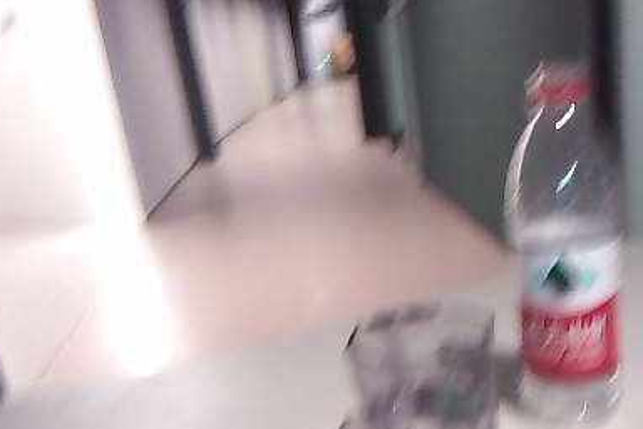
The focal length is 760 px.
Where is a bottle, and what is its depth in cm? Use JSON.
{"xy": [565, 185], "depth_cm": 44.1}
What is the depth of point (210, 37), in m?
6.257
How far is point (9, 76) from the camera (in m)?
4.769
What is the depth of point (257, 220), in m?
5.088
